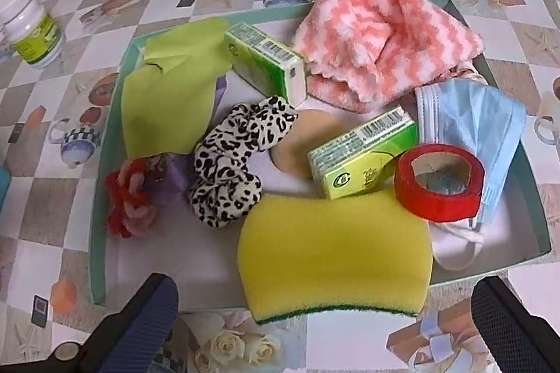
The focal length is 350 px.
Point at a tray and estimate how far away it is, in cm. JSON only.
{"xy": [195, 254], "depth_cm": 21.7}
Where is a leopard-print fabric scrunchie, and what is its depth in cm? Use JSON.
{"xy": [223, 194], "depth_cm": 20.1}
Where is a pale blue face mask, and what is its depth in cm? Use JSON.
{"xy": [466, 114], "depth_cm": 21.1}
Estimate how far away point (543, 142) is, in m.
0.24
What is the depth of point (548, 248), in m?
0.18
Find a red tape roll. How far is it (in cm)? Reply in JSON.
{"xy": [428, 158], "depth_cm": 20.8}
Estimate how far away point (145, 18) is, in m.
0.33
